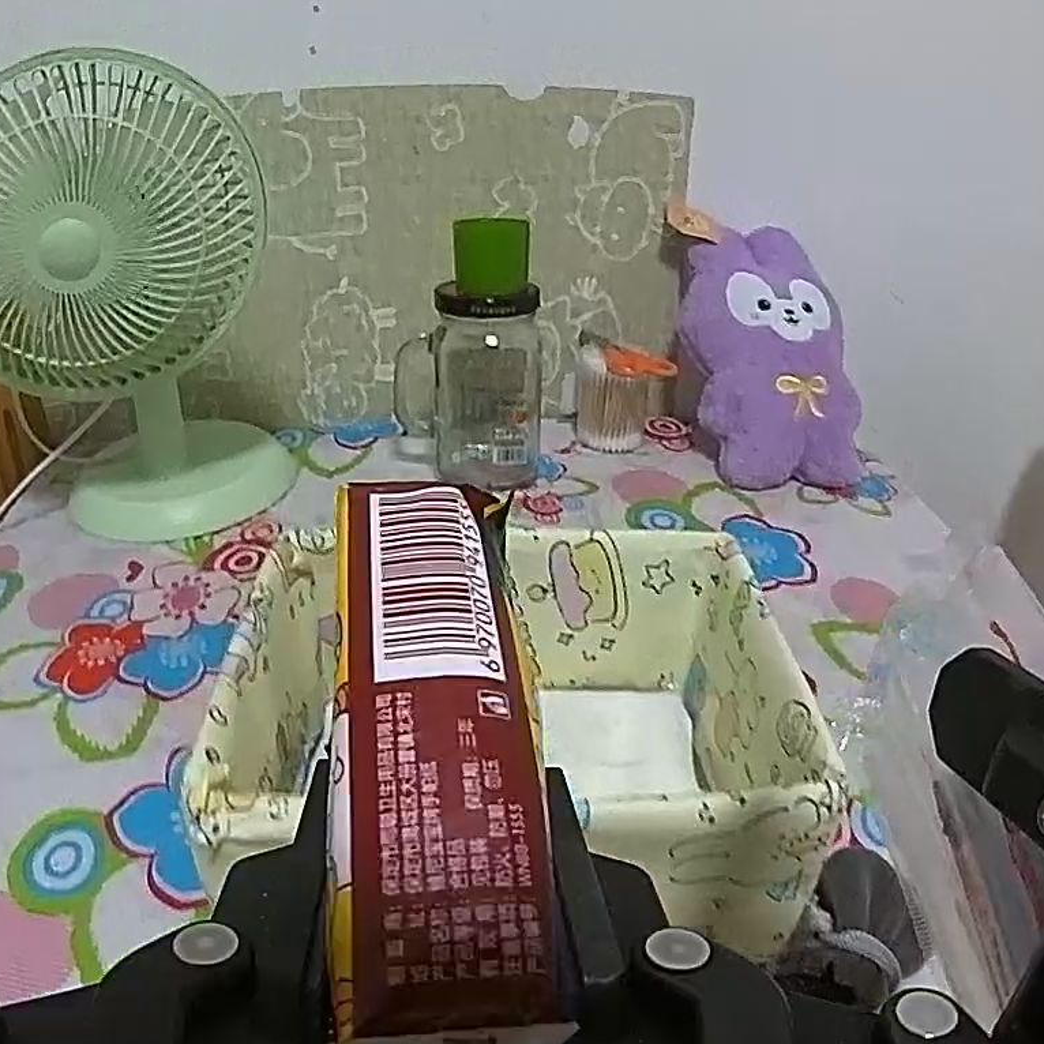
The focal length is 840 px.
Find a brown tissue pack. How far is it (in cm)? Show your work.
Location: (443, 708)
Endpoints: (345, 763), (537, 757)
Size in pixels = √((537 - 345)² + (763 - 757)²) = 192 px
Physical size ≈ 2.0 cm
Distance from the camera = focal length × physical size / size in pixels = 840 × 2.0 / 192 = 8.8 cm
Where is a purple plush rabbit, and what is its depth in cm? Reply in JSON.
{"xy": [774, 353], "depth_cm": 57.6}
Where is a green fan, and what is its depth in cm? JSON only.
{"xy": [96, 271], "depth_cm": 41.4}
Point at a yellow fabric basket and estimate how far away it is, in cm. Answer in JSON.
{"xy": [763, 818], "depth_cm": 22.0}
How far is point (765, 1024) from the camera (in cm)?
6.4
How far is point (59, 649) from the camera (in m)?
0.449
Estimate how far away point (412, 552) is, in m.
0.104
